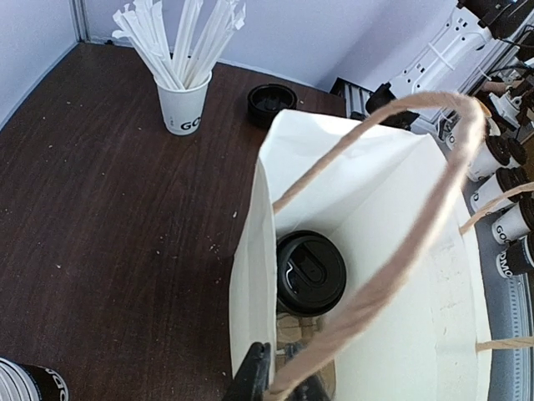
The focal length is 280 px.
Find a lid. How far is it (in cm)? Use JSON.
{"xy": [312, 271], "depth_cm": 26.6}
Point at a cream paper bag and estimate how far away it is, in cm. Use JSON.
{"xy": [415, 354], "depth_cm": 20.0}
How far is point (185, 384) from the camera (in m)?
0.287
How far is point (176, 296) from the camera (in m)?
0.337
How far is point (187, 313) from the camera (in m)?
0.331
